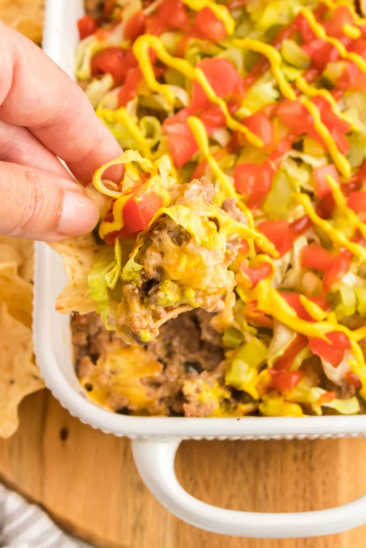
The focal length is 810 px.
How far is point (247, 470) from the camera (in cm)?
32.5
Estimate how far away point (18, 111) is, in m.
0.259
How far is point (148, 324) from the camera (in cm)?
24.9
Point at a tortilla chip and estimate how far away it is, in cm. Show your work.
Location: (79, 263)
Opposite edges: (69, 313), (91, 183)
Size in the image = sqrt((91 - 69)^2 + (313 - 183)^2) = 132 px
Actual size ≈ 4.3 cm
Distance from the camera = focal length * actual size / size in the image = 810 * 4.3 / 132 = 26.4 cm
